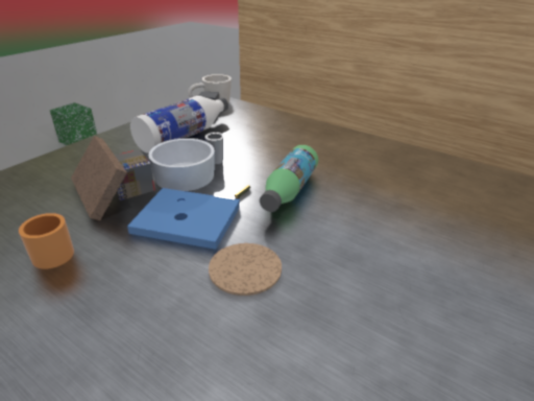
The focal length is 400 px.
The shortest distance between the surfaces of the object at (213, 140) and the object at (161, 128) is 7.8 cm.
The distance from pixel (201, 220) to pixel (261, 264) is 11.6 cm.
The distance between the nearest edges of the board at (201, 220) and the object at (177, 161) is 1.3 cm.
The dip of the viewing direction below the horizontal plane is 33 deg.
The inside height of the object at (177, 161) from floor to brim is 4.3 cm.
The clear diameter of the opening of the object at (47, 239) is 4.1 cm.
